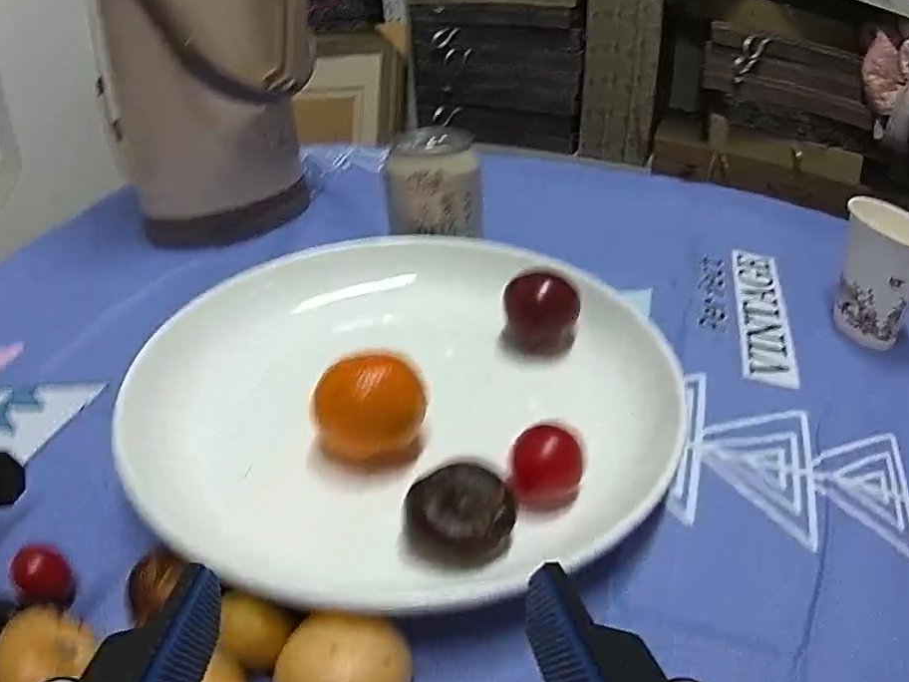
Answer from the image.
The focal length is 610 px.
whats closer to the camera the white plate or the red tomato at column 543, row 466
red tomato
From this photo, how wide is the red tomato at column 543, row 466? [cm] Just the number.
2.7
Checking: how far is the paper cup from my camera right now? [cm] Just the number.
26.3
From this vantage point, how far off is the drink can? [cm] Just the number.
35.2
